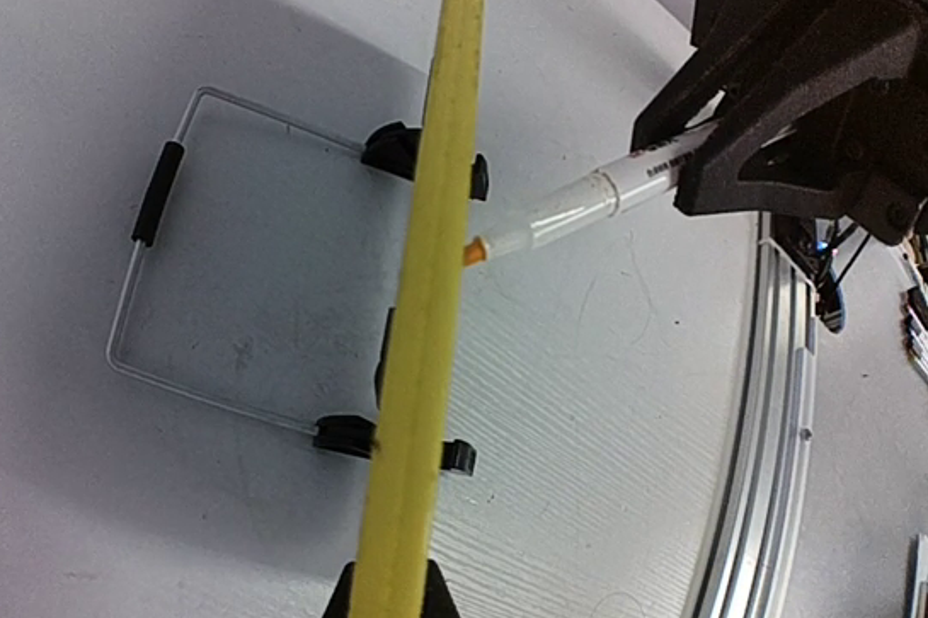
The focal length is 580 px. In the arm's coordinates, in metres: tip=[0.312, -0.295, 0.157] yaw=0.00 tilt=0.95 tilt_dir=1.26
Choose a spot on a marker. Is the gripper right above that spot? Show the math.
Marker: pixel (632, 181)
Spot straight below the gripper: (252, 550)
Gap right in the image ≈ 0.034 m
Gap up in the image ≈ 0.071 m
Image right, in the arm's axes = (cos(yaw), sin(yaw)) = (cos(0.00), sin(0.00)) = (1.000, 0.000)
Image up, in the arm's axes = (-sin(yaw), cos(yaw)) = (0.000, 1.000)
Move = gap right · image right + gap up · image up = 0.034 · (1.000, 0.000) + 0.071 · (0.000, 1.000) = (0.034, 0.071) m
Target = tip + move = (0.312, -0.295) + (0.034, 0.071) = (0.346, -0.224) m
Length of the move = √(0.034² + 0.071²) = 0.079 m
Lined up (within 0.02 m)? 0.079 ≥ 0.02, so no
